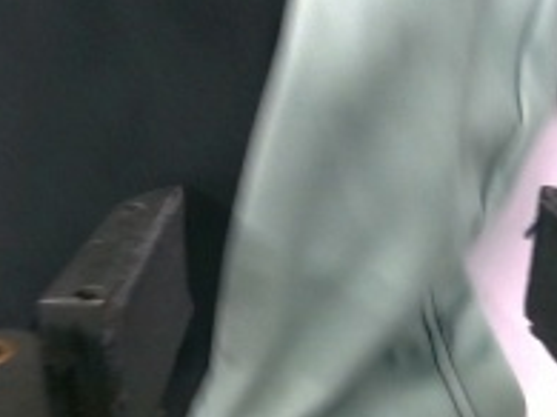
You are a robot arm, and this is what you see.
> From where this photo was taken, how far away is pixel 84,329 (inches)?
approximately 2.9 inches
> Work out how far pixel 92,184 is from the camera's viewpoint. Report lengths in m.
approximately 0.151 metres
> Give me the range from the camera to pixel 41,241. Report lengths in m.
approximately 0.160 metres
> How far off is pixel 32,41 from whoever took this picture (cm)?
approximately 16.3 centimetres
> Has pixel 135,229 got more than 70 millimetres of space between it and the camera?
yes
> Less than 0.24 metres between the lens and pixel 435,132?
yes
